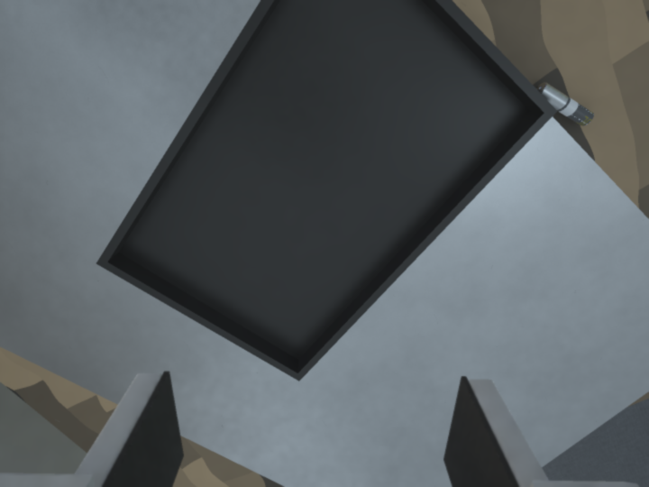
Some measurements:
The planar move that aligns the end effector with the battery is 17 cm right and 5 cm up.
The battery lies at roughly 26 cm from the camera.
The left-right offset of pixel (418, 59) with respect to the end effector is 7 cm right.
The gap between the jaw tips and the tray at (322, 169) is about 22 cm.
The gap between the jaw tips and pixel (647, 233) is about 36 cm.
